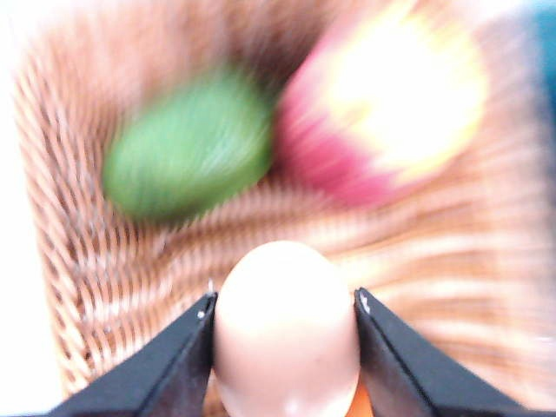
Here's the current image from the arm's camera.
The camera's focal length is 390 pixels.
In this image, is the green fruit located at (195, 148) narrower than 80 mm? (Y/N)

Y

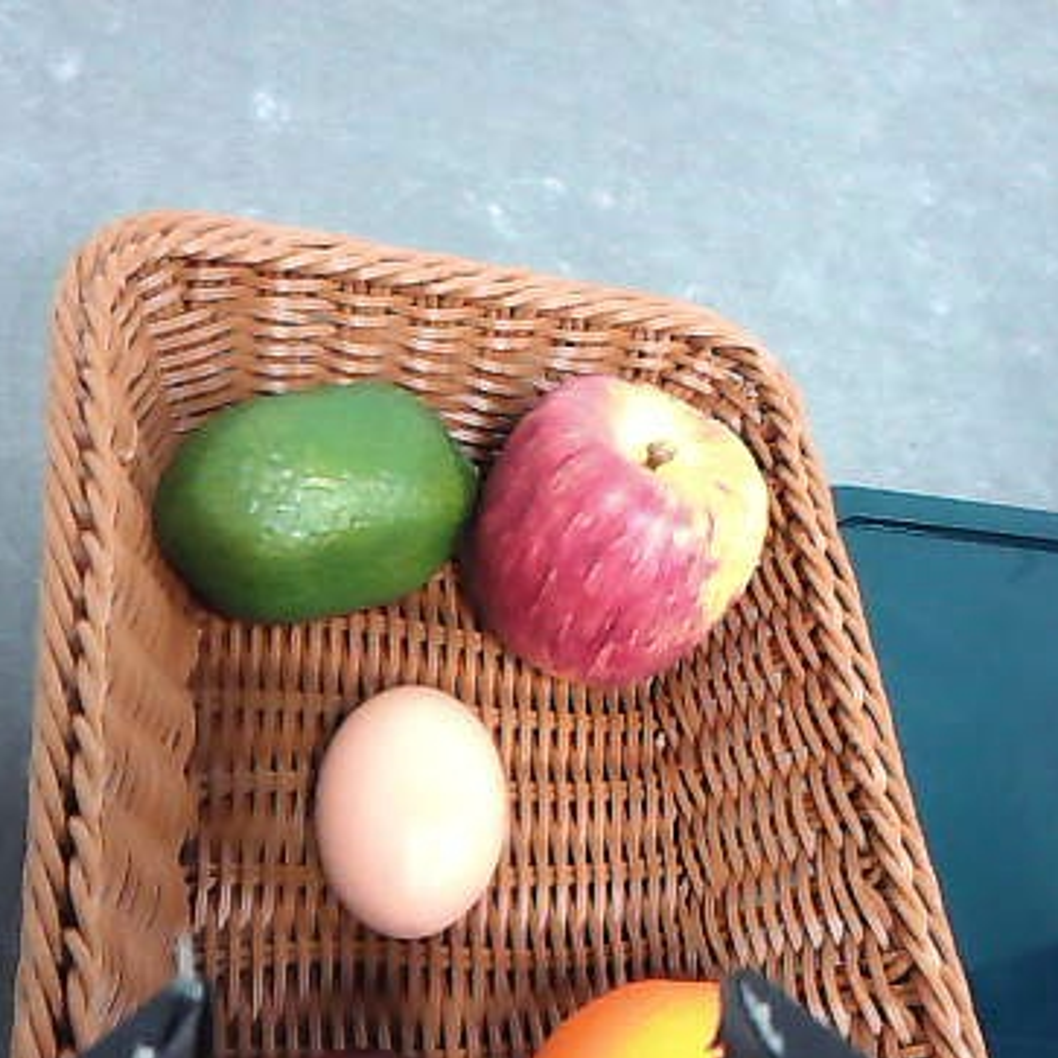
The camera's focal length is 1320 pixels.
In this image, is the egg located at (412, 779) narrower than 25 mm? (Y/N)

N

